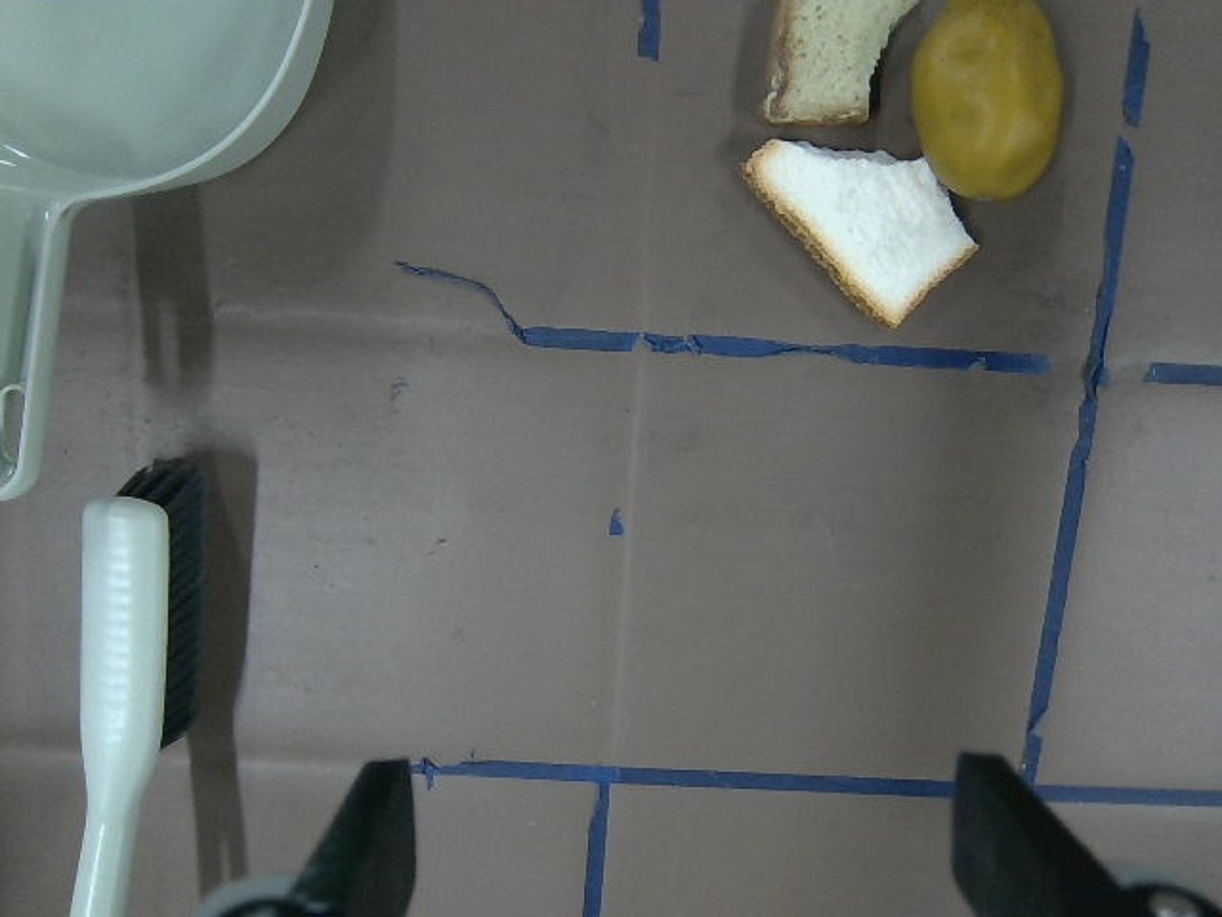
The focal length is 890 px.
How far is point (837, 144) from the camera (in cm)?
43.6
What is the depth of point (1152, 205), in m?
0.442
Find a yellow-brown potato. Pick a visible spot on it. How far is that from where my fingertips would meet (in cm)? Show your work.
Where the fingertips would meet: pixel (680, 778), depth: about 16.0 cm
Yellow-brown potato: pixel (984, 92), depth: about 38.7 cm
Ahead = object depth - fingertip depth = 38.7 - 16.0 = 22.7 cm
Right of the fingertips: about 14.9 cm
Down from the fingertips: about -21.7 cm
Distance = sqrt(ahead^2 + right^2 + down^2) = sqrt(22.7^2 + 14.9^2 + (-21.7)^2) = 34.8 cm
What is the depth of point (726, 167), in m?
0.437
